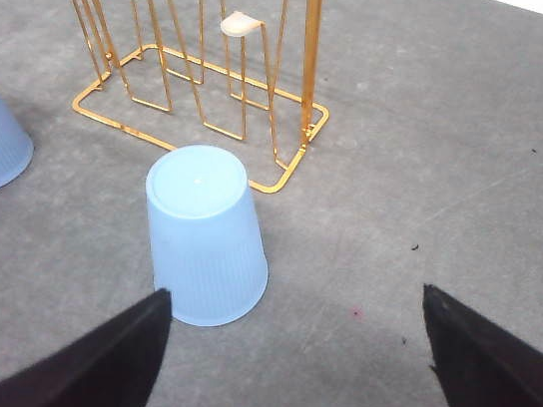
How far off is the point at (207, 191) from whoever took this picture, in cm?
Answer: Roughly 25.5 centimeters.
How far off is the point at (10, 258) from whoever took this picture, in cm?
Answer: Roughly 34.9 centimeters.
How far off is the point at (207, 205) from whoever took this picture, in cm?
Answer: Roughly 25.0 centimeters.
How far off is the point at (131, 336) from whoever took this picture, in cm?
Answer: Roughly 10.0 centimeters.
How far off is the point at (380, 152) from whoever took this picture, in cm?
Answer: Roughly 42.6 centimeters.
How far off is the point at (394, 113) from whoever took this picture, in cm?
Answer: Roughly 46.1 centimeters.
